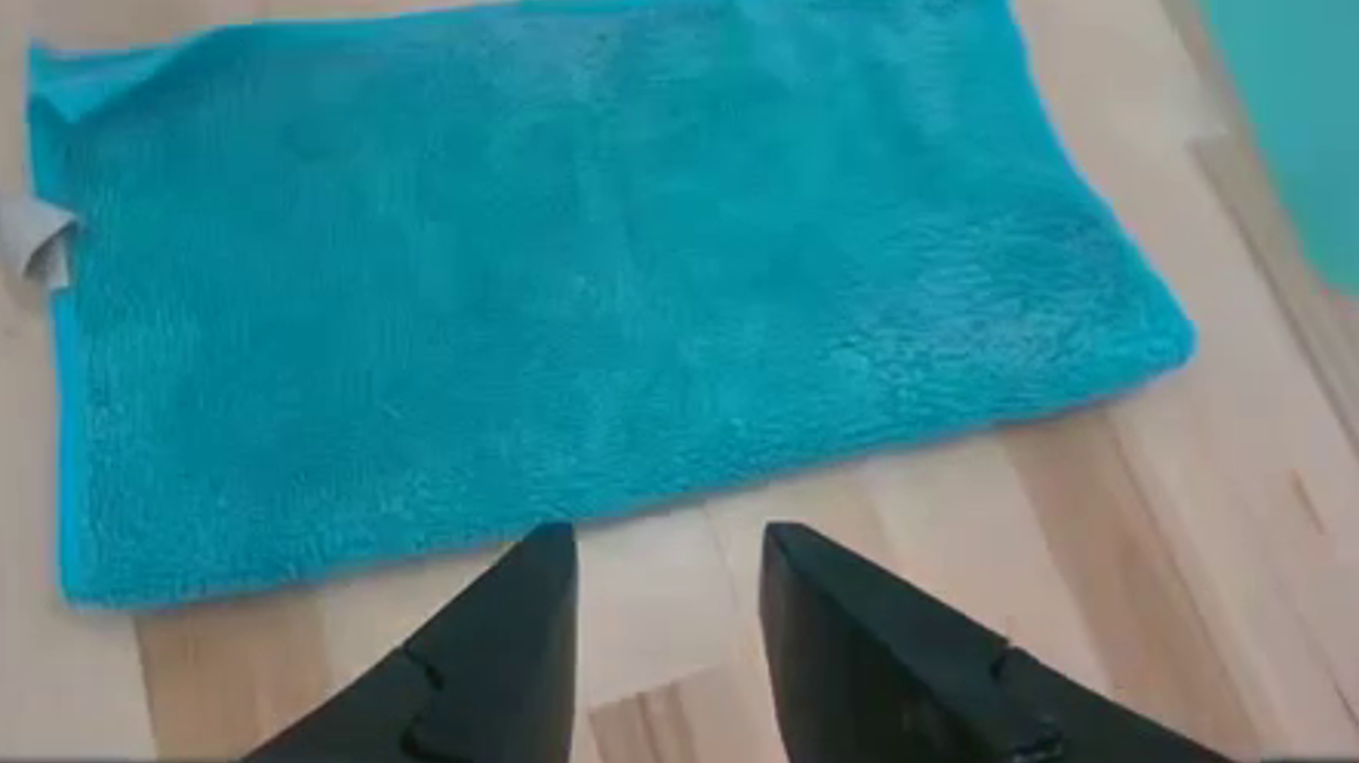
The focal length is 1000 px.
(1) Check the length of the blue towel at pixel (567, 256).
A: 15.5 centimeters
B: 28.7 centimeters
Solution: B: 28.7 centimeters
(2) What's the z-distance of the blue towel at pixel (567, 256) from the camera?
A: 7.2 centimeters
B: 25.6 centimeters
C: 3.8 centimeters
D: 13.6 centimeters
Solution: B: 25.6 centimeters
